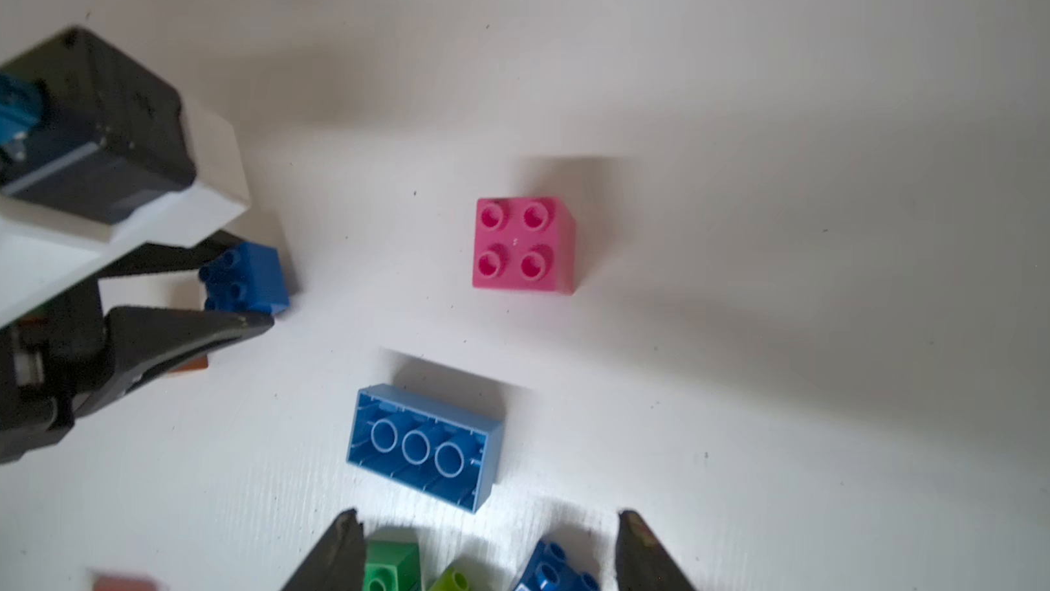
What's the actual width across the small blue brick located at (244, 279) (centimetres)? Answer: About 3.8 cm.
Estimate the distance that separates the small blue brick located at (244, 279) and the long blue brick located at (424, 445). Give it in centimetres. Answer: About 11.5 cm.
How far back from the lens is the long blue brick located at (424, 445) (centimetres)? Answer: About 18.5 cm.
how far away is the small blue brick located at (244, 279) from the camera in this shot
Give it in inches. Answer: About 8.3 in.
